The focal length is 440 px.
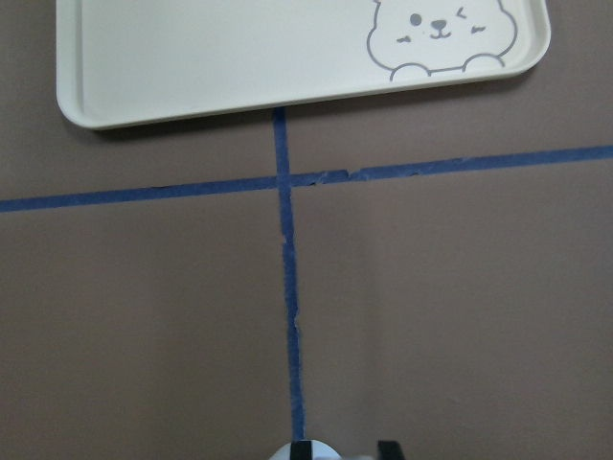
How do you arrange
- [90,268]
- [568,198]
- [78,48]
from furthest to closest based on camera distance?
[78,48], [90,268], [568,198]

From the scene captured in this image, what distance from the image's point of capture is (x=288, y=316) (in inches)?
12.68

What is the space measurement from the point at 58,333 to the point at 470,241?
0.315 meters

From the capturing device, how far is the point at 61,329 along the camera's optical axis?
337mm

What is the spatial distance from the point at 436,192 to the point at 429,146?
3.5 centimetres

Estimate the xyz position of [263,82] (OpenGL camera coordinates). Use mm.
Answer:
(-34, 114, -346)

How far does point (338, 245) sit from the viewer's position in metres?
0.326

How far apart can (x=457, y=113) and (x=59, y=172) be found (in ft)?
1.032

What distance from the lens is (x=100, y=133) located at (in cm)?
35.7

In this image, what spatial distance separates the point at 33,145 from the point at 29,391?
7.63 inches

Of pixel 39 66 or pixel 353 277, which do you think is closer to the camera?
pixel 353 277

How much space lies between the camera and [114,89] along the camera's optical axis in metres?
0.359

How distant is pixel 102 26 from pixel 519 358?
41.4 cm

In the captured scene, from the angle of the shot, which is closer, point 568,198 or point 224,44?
point 568,198

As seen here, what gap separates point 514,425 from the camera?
0.298 m

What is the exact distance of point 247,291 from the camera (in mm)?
327

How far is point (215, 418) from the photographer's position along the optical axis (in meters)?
0.317

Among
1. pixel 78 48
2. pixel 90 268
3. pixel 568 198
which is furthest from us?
pixel 78 48

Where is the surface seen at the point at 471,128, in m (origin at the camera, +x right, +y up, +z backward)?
(0.122, 0.074, -0.328)

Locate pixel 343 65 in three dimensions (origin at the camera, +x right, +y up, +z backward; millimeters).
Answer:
(28, 126, -343)

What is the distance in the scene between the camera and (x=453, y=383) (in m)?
0.305

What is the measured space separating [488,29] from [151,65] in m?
0.266
